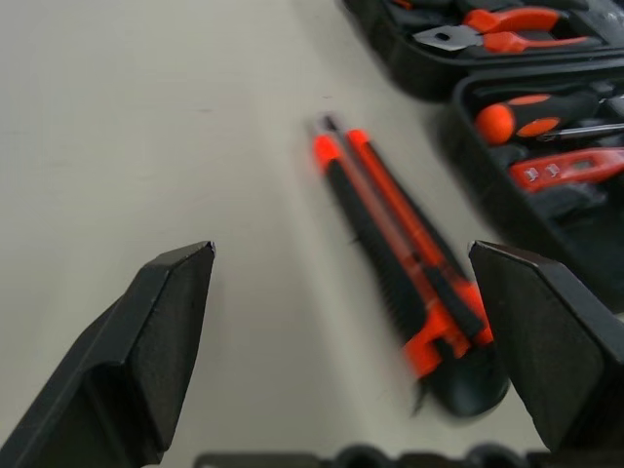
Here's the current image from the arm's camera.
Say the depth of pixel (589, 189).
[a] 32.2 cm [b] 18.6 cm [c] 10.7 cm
b
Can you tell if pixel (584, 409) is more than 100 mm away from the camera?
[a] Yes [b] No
b
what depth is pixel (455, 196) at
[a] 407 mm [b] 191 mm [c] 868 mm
b
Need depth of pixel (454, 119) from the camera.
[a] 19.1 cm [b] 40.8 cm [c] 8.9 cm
a
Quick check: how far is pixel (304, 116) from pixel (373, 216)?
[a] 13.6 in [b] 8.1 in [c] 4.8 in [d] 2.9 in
d
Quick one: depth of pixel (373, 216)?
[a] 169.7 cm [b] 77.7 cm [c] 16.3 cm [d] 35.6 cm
c
